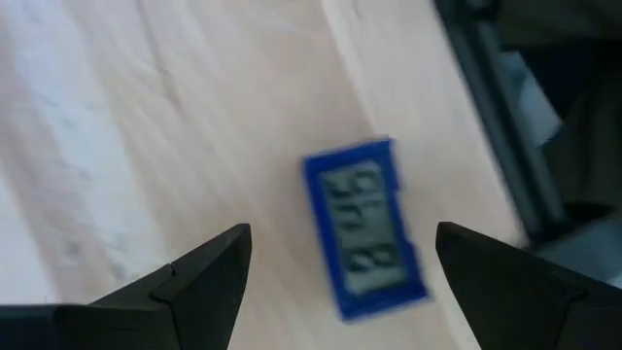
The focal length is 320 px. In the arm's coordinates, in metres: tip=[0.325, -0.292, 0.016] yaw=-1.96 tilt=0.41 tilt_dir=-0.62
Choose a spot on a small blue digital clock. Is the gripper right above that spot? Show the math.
Small blue digital clock: pixel (351, 174)
Going straight down, the gripper lands at: (336, 229)
Error right in the image ≈ 0.006 m
Error up in the image ≈ 0.021 m
Image right, in the arm's axes = (cos(yaw), sin(yaw)) = (cos(-1.96), sin(-1.96)) = (-0.379, -0.925)
Image up, in the arm's axes = (-sin(yaw), cos(yaw)) = (0.925, -0.379)
Move = error right × image right + error up × image up = 0.006 × (-0.379, -0.925) + 0.021 × (0.925, -0.379) = (0.017, -0.014) m
New position = tip + move = (0.325, -0.292) + (0.017, -0.014) = (0.342, -0.306) m
Distance to move = √(0.017² + (-0.014)²) = 0.022 m
Lined up (within 0.02 m)? 0.022 ≥ 0.02, so no
